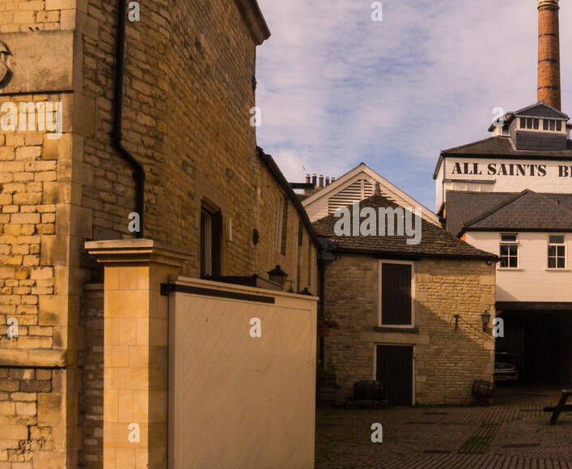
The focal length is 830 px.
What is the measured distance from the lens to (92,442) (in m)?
9.94

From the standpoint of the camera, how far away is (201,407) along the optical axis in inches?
398

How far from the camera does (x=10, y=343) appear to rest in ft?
33.4

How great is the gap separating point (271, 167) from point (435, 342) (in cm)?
1040

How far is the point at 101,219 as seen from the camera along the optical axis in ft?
34.6

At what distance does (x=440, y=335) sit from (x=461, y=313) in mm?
1092

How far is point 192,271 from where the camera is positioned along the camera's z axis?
13208 mm

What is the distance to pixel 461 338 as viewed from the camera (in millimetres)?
27996

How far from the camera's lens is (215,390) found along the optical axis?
10346mm

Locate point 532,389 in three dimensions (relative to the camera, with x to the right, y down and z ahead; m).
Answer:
(10.95, 6.88, 35.71)

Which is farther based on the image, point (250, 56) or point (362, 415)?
point (362, 415)

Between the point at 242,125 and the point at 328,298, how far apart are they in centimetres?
1165

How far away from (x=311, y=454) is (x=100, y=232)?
15.1 feet

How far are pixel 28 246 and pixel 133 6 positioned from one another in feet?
11.3

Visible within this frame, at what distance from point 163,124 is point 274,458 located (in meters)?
4.85

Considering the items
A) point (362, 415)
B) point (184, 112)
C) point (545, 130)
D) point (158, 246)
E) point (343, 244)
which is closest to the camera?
point (158, 246)

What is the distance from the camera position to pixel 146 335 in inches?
375

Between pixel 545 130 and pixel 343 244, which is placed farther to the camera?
pixel 545 130

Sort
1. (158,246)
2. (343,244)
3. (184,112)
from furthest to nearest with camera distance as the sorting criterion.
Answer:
(343,244)
(184,112)
(158,246)

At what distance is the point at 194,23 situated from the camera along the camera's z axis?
1358 centimetres

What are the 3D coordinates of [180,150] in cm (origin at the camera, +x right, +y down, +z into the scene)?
(-154, -124, 1258)

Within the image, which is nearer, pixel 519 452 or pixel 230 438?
pixel 230 438

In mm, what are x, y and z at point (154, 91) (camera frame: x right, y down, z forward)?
(-1759, -1930, 11592)
